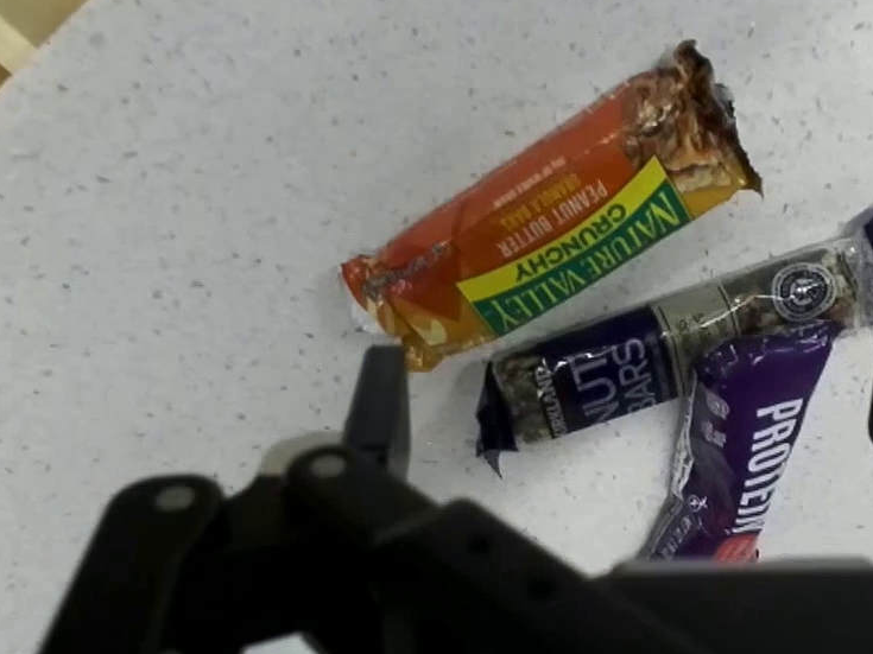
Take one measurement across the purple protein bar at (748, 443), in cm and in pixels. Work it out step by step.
Real size: about 3.5 cm
Edges: (687, 420), (788, 459)
Size in pixels = sqrt((788 - 687)^2 + (459 - 420)^2) = 108 px
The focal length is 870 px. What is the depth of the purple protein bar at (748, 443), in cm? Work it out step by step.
Depth = focal length * real size / size in pixels = 870 * 3.5 / 108 = 28.2 cm
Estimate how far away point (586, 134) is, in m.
0.241
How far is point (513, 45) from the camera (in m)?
0.243
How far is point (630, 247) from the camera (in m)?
0.250
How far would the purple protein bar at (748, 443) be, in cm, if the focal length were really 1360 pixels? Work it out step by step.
Depth = focal length * real size / size in pixels = 1360 * 3.5 / 108 = 44.1 cm
